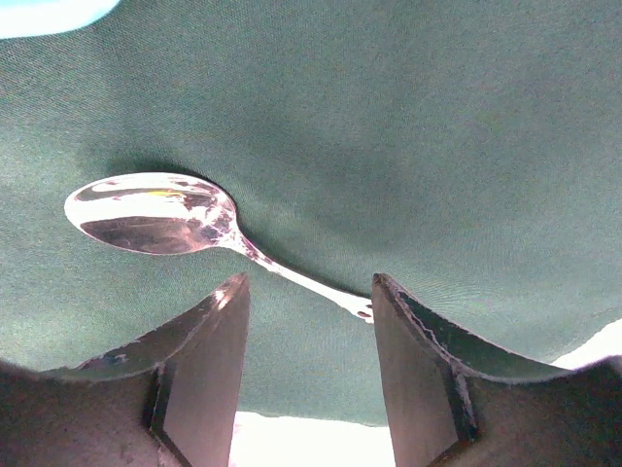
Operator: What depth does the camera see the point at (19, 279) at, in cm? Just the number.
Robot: 14.6
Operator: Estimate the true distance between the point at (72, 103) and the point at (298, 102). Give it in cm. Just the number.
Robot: 6.1
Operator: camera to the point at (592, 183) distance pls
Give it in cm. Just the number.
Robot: 16.9
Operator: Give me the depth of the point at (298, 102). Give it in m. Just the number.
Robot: 0.124
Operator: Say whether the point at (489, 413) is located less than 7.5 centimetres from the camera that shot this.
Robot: yes
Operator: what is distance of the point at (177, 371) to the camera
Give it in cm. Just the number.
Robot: 7.0
